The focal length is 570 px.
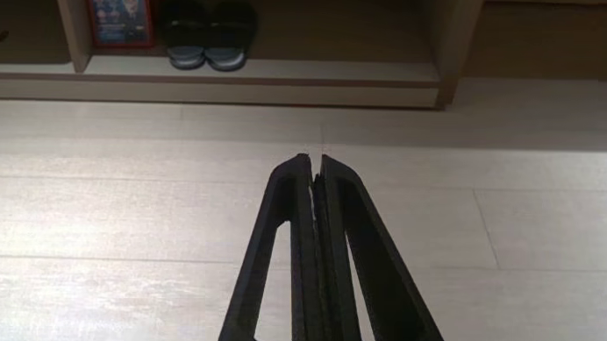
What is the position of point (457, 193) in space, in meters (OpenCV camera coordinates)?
(0.297, 0.045, 1.134)

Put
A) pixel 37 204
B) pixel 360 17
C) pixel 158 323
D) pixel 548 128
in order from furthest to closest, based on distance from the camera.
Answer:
pixel 360 17 > pixel 548 128 > pixel 37 204 > pixel 158 323

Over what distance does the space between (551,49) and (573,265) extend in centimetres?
73.3

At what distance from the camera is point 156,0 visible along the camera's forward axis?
1.321 metres

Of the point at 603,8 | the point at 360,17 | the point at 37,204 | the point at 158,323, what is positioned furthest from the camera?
the point at 603,8

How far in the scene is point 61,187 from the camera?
41.93 inches

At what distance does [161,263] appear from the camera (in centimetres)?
95.5

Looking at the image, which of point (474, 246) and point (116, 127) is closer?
point (474, 246)

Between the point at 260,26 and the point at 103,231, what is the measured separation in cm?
66.3

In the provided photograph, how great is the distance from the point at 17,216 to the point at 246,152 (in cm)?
45.4

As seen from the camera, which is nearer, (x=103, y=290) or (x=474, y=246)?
(x=103, y=290)

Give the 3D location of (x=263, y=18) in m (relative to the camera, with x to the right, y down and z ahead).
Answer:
(-0.102, -0.376, 1.431)

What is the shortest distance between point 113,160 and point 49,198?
14.8 cm

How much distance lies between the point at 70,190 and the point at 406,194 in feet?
2.120

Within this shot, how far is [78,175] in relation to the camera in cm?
109.2

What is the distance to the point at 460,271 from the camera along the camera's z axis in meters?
0.994

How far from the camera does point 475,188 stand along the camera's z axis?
115.0 centimetres

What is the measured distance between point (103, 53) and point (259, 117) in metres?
0.383

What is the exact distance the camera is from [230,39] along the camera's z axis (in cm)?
128.7

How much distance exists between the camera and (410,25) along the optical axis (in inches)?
57.05

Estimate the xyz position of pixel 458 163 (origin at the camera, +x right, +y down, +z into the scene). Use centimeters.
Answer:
(31.5, -1.4, 120.0)

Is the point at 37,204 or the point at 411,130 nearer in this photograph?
the point at 37,204

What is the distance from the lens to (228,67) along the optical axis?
1.242 meters
